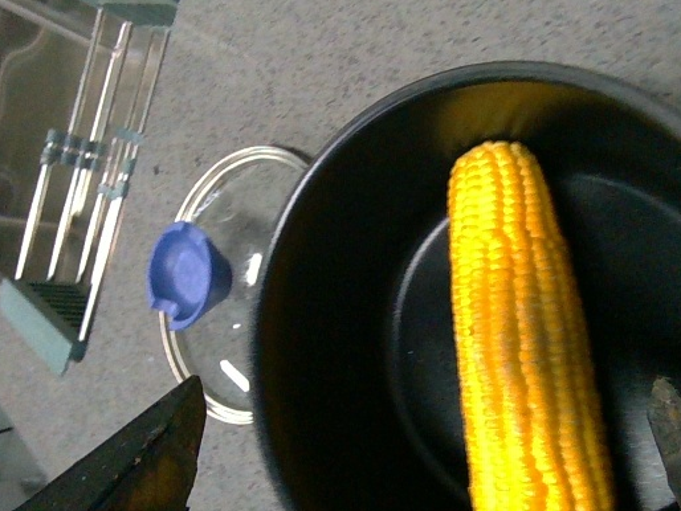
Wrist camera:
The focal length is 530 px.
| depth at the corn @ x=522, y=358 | 179 mm |
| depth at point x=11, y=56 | 708 mm |
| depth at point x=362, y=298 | 247 mm |
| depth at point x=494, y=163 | 199 mm |
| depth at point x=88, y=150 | 526 mm |
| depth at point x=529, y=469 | 170 mm |
